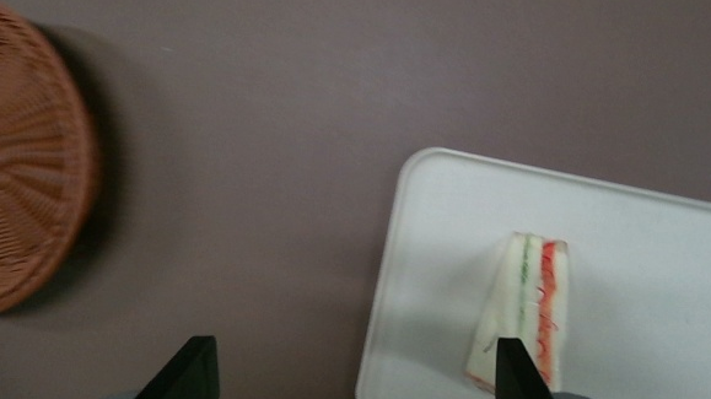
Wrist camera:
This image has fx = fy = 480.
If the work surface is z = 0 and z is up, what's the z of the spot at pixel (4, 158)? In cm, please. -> 1.6 cm
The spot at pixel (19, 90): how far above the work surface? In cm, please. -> 1.6 cm
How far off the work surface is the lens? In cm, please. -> 43.0 cm
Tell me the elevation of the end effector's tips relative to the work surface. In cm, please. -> 27.2 cm
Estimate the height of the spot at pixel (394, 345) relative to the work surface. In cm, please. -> 0.0 cm
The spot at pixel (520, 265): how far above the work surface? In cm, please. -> 2.2 cm
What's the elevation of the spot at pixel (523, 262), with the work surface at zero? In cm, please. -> 2.0 cm
